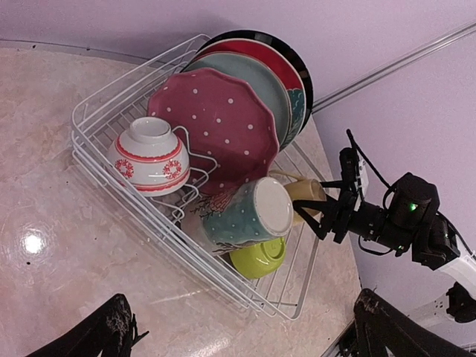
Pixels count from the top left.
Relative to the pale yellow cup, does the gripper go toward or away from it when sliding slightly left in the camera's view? Away from.
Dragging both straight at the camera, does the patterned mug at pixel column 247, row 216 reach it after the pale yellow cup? No.
